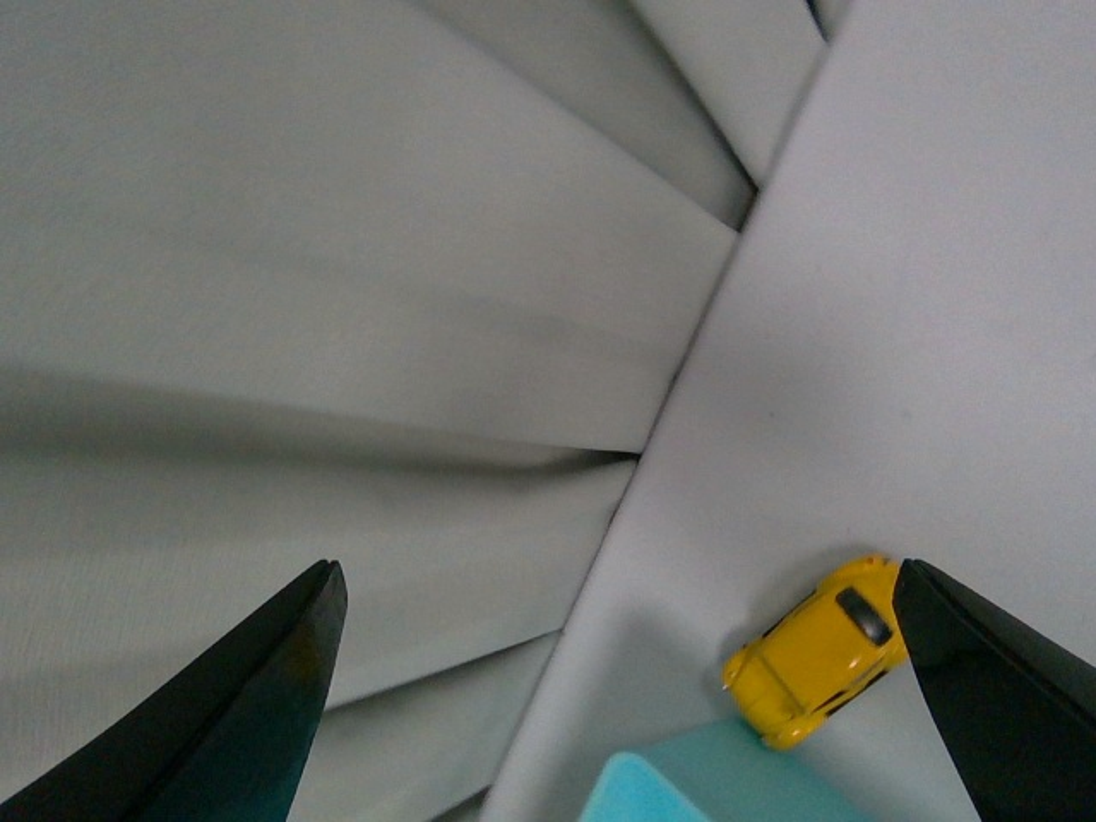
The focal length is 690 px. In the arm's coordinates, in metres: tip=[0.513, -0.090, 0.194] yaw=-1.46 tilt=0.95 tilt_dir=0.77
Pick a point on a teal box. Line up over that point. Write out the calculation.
Teal box: at (685, 780)
Spot straight below the gripper: (952, 556)
Offset right in the image ~ -0.084 m
Offset up in the image ~ -0.090 m
Image right, in the arm's axes = (cos(yaw), sin(yaw)) = (cos(-1.46), sin(-1.46)) = (0.111, -0.994)
Image up, in the arm's axes = (-sin(yaw), cos(yaw)) = (0.994, 0.111)
Move = offset right * image right + offset up * image up = -0.084 * (0.111, -0.994) + (-0.090) * (0.994, 0.111) = (-0.099, 0.074) m
Target = tip + move = (0.513, -0.090) + (-0.099, 0.074) = (0.414, -0.016) m
Distance to move = sqrt((-0.099)**2 + 0.074**2) = 0.124 m
Lined up before the move (within 0.02 m)? 0.124 >= 0.02, so no
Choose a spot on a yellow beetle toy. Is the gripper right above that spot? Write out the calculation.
Yellow beetle toy: at (817, 648)
Spot straight below the gripper: (952, 556)
Offset right in the image ~ -0.047 m
Offset up in the image ~ -0.040 m
Image right, in the arm's axes = (cos(yaw), sin(yaw)) = (cos(-1.46), sin(-1.46)) = (0.111, -0.994)
Image up, in the arm's axes = (-sin(yaw), cos(yaw)) = (0.994, 0.111)
Move = offset right * image right + offset up * image up = -0.047 * (0.111, -0.994) + (-0.040) * (0.994, 0.111) = (-0.045, 0.042) m
Target = tip + move = (0.513, -0.090) + (-0.045, 0.042) = (0.468, -0.048) m
Distance to move = sqrt((-0.045)**2 + 0.042**2) = 0.062 m
Lined up (within 0.02 m)? 0.062 >= 0.02, so no
